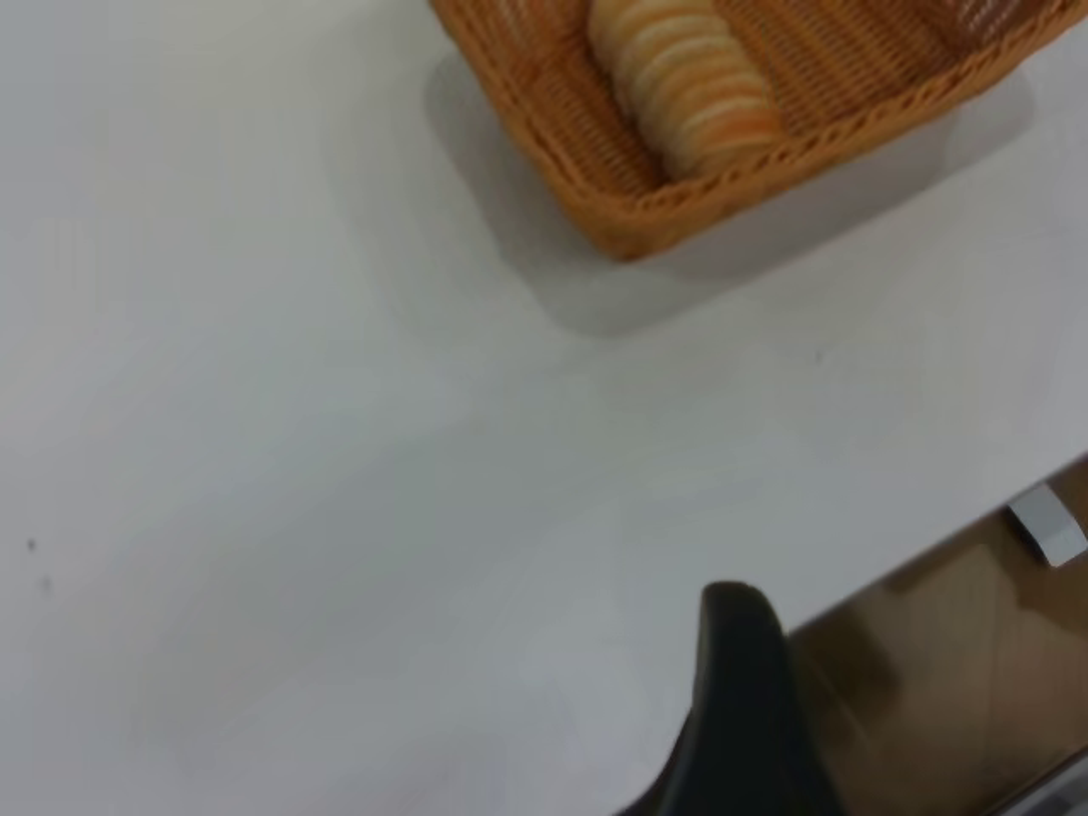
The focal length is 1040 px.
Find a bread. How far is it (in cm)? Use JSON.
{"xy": [682, 77], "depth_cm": 50.2}
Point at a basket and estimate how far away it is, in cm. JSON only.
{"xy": [629, 213], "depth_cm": 42.2}
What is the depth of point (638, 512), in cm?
46.5
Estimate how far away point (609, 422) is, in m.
0.484
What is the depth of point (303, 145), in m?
0.552
